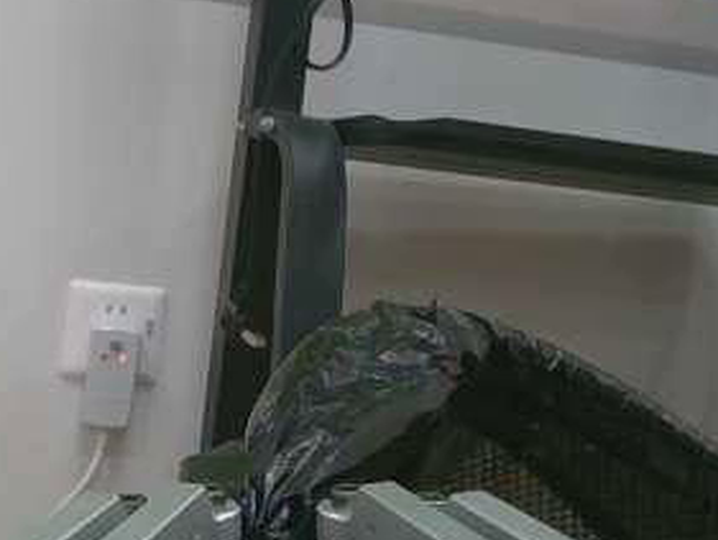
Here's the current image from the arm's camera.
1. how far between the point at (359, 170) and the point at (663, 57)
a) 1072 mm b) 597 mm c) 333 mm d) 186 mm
c)
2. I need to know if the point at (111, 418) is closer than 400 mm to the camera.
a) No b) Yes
a)
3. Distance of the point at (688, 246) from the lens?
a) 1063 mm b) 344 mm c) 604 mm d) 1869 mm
a)
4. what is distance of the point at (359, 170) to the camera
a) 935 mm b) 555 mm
a)
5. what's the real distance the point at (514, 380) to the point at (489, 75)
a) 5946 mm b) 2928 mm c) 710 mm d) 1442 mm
c)
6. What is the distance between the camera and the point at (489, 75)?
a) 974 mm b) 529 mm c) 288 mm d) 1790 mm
a)
